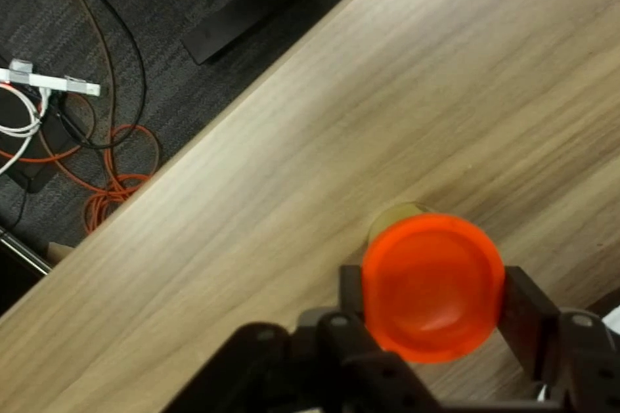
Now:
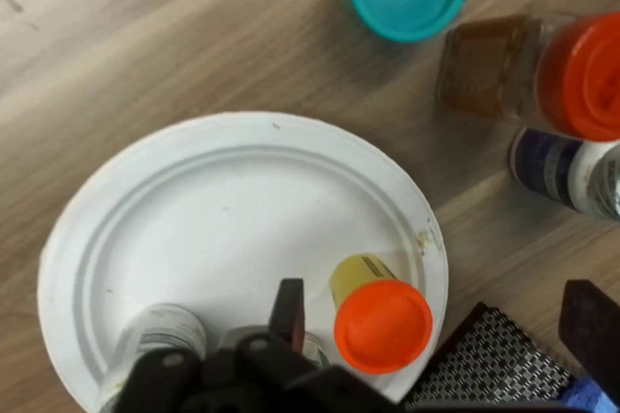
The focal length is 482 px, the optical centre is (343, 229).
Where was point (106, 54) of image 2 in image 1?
[574, 205]
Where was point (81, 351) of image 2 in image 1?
out of view
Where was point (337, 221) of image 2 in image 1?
out of view
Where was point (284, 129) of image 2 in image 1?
out of view
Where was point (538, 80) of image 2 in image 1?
out of view
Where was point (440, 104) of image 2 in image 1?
out of view
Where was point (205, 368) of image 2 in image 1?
on the gripper
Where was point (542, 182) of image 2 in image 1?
out of view
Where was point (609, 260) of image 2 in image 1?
out of view
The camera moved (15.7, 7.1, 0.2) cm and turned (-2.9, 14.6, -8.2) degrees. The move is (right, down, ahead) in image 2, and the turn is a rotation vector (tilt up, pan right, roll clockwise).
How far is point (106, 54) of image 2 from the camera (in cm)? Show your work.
Match in image 1: (574, 205)
Lens distortion: small
With the camera's turn undone = (574, 205) rotated by (2.9, -14.6, 8.2) degrees = (440, 206)
Shift in x = 440 − 106 = 334 px
Pixels from centre = 440 − 343 = 97 px
Depth = (focal length × move right − pixels from centre × move ahead) / shift = (482 × 15.7 − 97 × 0.2) / 334 = (7567.4 − 19.4) / 334 = 7548 / 334 = 22.6 cm
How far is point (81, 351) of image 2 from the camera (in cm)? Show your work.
Match in image 1: out of view, so can't triangulate
Estimated depth ≈ 25.2 cm
